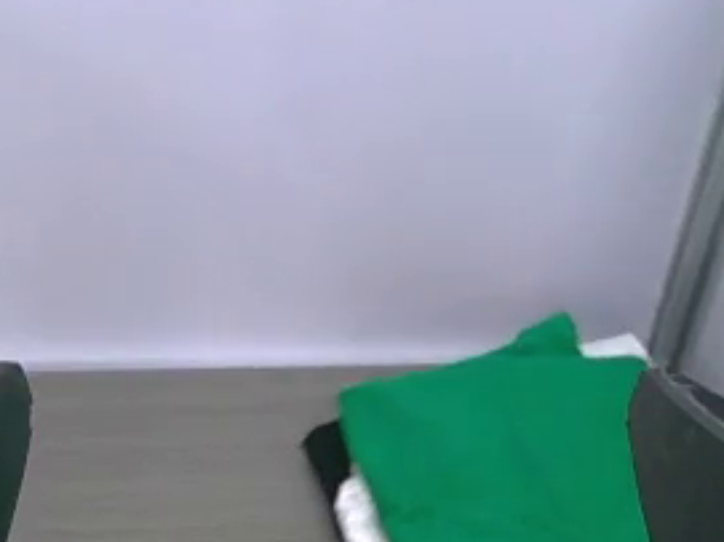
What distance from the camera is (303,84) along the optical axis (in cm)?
66.8

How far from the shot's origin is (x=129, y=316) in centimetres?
80.4

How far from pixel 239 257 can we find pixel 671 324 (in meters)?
0.328

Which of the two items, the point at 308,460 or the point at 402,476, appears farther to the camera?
the point at 308,460

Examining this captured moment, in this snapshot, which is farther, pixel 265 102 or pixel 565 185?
pixel 565 185

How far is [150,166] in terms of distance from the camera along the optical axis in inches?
27.89

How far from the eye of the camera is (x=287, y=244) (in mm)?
760

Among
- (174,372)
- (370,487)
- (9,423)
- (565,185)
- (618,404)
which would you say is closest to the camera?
(9,423)

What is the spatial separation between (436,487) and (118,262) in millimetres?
297

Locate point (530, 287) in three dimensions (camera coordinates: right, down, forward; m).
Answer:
(0.127, 0.012, 0.798)

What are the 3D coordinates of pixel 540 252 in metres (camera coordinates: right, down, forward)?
(0.131, -0.014, 0.774)

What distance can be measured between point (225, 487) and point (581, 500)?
248mm

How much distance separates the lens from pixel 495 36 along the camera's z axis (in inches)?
25.47

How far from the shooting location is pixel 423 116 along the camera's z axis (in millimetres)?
687

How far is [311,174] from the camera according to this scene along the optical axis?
71.8cm

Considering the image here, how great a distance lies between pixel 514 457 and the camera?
2.107 feet

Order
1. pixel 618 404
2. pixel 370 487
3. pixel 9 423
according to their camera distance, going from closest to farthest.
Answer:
pixel 9 423 → pixel 370 487 → pixel 618 404

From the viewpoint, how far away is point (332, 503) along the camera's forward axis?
0.705 meters

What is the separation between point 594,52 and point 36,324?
1.511 feet

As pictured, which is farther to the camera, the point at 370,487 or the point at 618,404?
the point at 618,404

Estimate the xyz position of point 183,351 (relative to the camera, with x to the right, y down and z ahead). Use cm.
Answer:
(-14.1, 6.3, 82.1)

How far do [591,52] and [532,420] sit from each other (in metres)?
0.234

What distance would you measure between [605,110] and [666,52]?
0.054 meters
